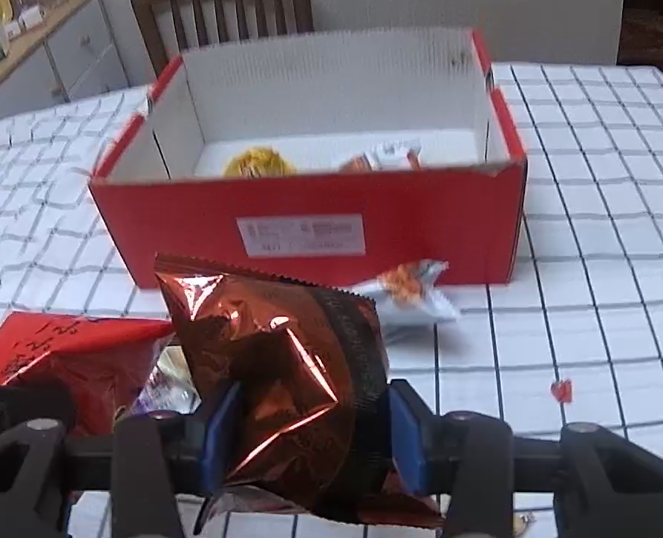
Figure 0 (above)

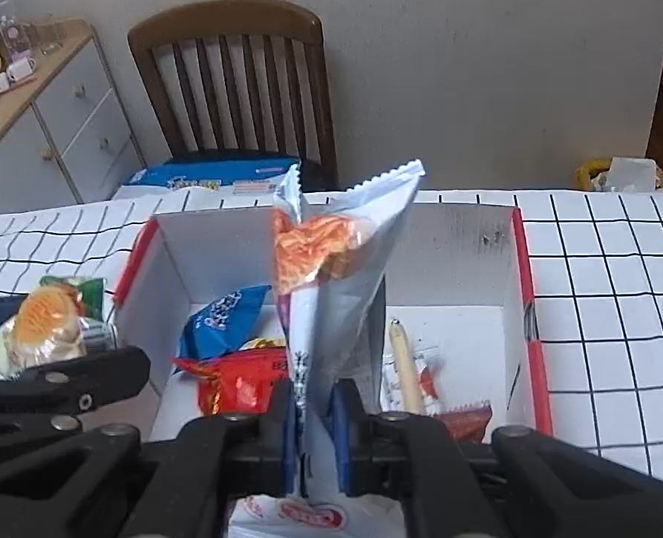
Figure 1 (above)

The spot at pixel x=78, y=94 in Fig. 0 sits 104.6 cm from the camera.
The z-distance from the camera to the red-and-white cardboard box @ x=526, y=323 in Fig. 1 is 30.9 cm.
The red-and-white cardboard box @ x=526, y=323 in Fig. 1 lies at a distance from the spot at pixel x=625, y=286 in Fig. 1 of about 18.9 cm.
